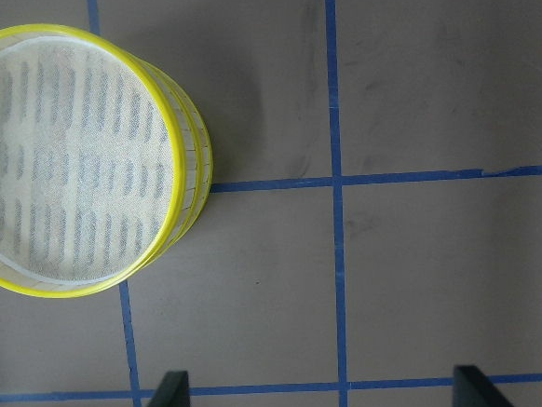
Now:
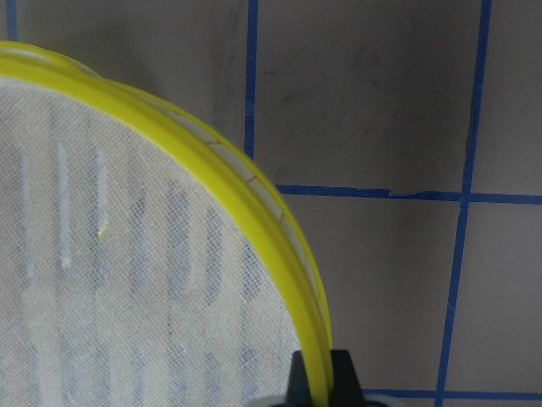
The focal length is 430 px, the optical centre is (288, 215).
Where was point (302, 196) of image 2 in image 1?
[392, 184]
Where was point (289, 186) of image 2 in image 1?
[378, 175]
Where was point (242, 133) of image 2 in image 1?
[327, 126]
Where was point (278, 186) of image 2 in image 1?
[368, 176]
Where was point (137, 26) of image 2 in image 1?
[217, 31]
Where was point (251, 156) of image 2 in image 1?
[338, 149]
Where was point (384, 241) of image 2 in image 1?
[479, 222]
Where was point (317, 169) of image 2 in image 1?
[405, 154]
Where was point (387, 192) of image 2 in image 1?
[480, 171]
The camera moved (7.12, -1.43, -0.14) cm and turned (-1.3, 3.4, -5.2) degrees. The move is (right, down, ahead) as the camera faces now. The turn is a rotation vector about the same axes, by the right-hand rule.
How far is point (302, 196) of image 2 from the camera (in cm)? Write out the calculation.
Match in image 1: (392, 184)
Lens distortion: small
Without the rotation = (392, 184) rotated by (1.3, -3.4, 5.2) degrees = (368, 183)
Disparity in x = 368 - 302 = 66 px
Pixels from centre = 368 - 288 = 80 px
Depth = (focal length × move right - pixels from centre × move ahead) / disparity = (430 × 7.12 - 80 × (-0.14)) / 66 = (3061.6 - (-11.2)) / 66 = 3072.8 / 66 = 46.6 cm
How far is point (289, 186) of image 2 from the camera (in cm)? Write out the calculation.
Match in image 1: (378, 175)
Lens distortion: small
Without the rotation = (378, 175) rotated by (1.3, -3.4, 5.2) degrees = (356, 173)
Disparity in x = 356 - 289 = 67 px
Pixels from centre = 356 - 288 = 68 px
Depth = (focal length × move right - pixels from centre × move ahead) / disparity = (430 × 7.12 - 68 × (-0.14)) / 67 = (3061.6 - (-9.52)) / 67 = 3071.12 / 67 = 45.8 cm
